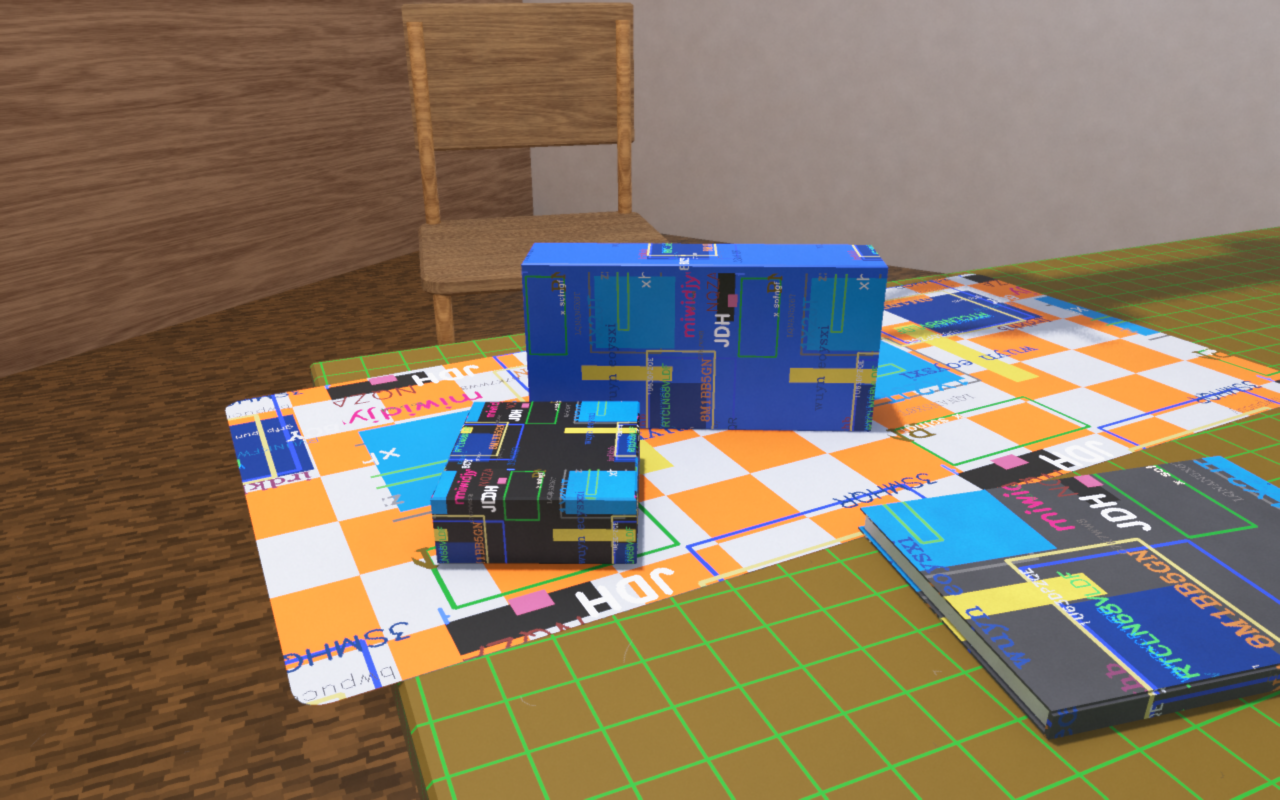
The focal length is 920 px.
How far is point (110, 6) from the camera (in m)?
2.328
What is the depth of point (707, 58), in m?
3.291
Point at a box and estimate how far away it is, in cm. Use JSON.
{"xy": [708, 332], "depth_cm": 43.9}
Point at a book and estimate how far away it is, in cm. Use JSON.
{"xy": [1103, 587], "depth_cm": 32.0}
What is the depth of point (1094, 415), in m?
0.474
